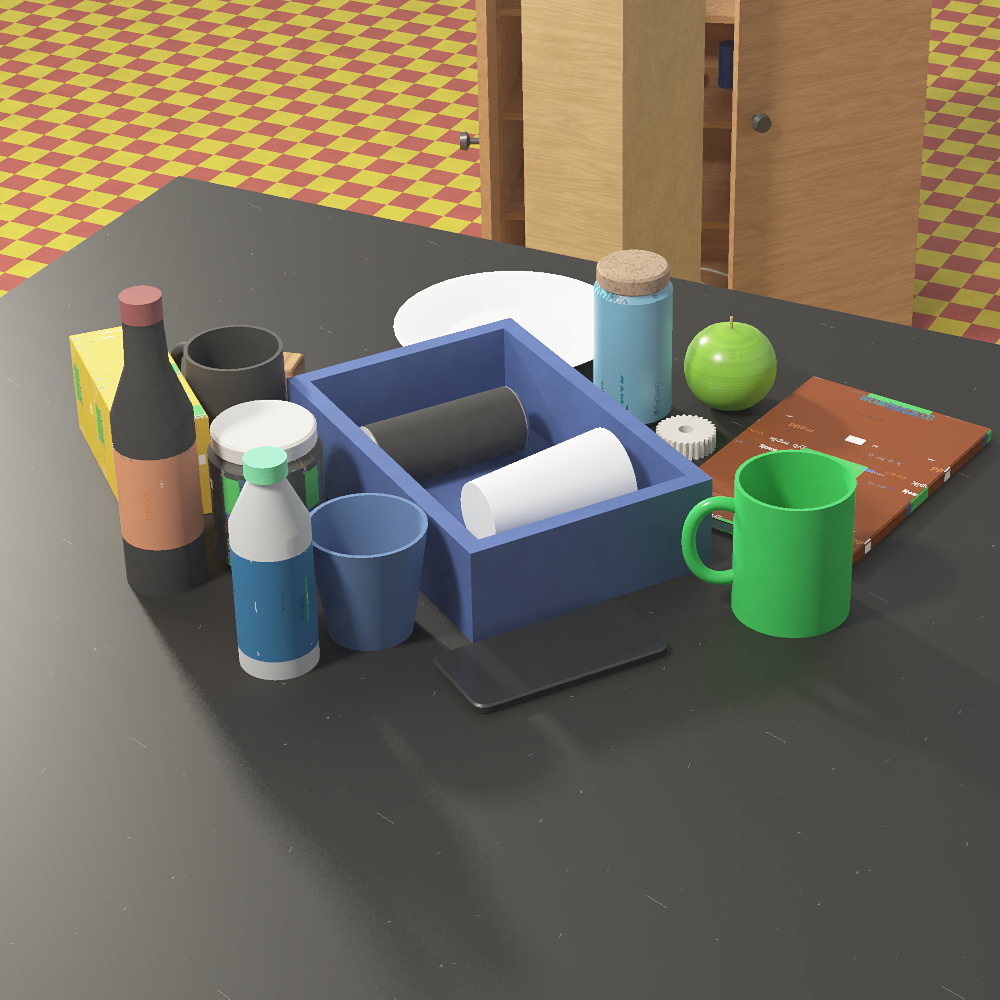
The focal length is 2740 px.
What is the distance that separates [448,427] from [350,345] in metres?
0.255

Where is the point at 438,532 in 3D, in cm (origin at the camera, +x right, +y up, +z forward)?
(-4.4, -2.3, 194.2)

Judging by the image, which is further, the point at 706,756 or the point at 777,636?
the point at 777,636

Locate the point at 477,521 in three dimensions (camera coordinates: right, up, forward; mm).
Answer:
(-17, -16, 2012)

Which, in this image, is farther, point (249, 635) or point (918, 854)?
point (249, 635)

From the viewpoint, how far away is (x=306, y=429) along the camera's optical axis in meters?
1.991

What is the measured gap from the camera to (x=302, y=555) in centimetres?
186.7

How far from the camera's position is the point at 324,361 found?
231.2 cm

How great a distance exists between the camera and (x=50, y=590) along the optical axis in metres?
2.012

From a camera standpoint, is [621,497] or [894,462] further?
[894,462]

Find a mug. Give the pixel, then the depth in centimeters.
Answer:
(785, 542), 189.9 centimeters

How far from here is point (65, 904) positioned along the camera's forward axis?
66.95 inches

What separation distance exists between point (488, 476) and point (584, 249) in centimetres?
155.4

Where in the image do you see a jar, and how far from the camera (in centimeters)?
[634, 332], 215.2 centimeters

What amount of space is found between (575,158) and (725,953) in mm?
1951

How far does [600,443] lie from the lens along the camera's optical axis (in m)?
2.027

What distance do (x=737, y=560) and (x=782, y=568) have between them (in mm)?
41

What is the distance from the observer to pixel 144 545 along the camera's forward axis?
6.499 ft

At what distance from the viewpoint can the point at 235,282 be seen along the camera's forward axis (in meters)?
2.444
